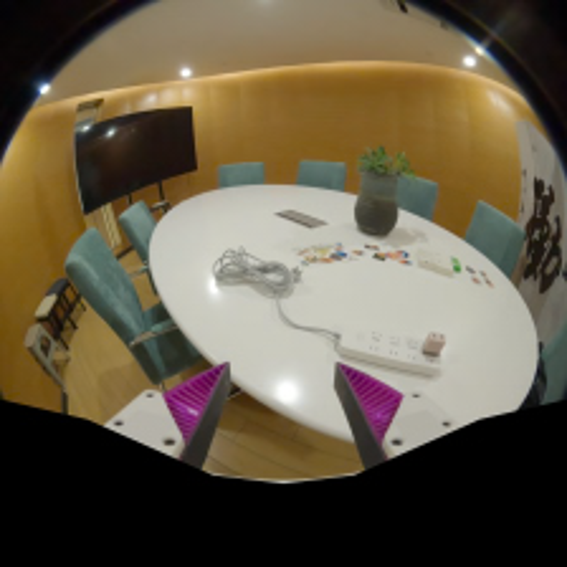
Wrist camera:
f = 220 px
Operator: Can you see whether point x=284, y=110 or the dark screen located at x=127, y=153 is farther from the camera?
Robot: point x=284, y=110
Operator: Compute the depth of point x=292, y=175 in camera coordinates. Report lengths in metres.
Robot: 3.244 metres
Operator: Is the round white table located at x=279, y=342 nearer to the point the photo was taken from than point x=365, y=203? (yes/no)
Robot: yes
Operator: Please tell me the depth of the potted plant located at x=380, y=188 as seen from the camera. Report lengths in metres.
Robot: 0.766 metres
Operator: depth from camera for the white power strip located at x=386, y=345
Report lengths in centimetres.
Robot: 40.0 centimetres
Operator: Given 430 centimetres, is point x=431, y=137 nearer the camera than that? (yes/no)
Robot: yes
